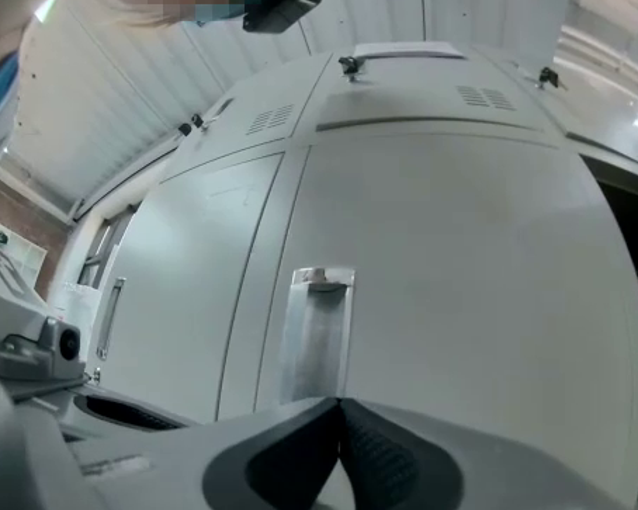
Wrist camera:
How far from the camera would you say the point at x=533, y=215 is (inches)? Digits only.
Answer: 4.5
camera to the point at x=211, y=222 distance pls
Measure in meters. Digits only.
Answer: 0.213
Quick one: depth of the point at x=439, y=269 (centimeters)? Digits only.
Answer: 11.8
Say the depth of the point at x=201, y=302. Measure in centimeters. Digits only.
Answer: 16.6
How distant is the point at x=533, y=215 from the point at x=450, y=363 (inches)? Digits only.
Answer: 5.0
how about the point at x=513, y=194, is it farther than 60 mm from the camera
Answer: yes
